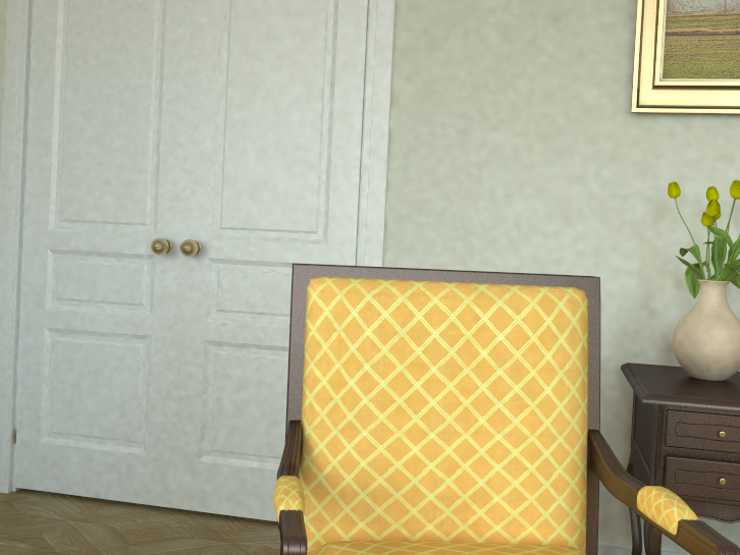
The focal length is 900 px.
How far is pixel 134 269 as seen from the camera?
11.8ft

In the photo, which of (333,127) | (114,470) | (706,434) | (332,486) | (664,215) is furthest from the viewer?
(114,470)

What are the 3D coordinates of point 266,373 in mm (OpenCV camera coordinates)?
(-402, 372, 3506)

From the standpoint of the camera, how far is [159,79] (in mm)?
3542

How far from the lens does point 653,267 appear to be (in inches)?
127

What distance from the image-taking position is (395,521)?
1851 mm

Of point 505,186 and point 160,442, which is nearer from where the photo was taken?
point 505,186

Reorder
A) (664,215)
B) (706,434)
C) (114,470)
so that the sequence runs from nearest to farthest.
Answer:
(706,434) < (664,215) < (114,470)

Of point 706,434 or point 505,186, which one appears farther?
point 505,186

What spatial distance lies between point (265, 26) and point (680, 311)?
1845 millimetres

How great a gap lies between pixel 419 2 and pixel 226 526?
83.2 inches

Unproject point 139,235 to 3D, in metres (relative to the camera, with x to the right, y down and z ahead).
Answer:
(-0.93, -0.17, 3.58)

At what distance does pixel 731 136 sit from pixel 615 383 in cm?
93

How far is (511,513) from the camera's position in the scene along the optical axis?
6.18 ft

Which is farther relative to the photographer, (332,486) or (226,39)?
(226,39)

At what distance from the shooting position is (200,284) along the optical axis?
3.54 m

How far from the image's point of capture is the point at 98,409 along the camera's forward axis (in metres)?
3.65

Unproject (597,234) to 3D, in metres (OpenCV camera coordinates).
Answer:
(0.80, -0.15, 3.25)

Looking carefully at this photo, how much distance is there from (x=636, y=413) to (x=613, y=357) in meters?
0.31

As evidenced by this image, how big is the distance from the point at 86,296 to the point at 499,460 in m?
2.27

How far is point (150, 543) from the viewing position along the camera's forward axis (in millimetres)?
3249

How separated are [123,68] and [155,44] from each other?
165 mm

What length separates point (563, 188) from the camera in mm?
3262
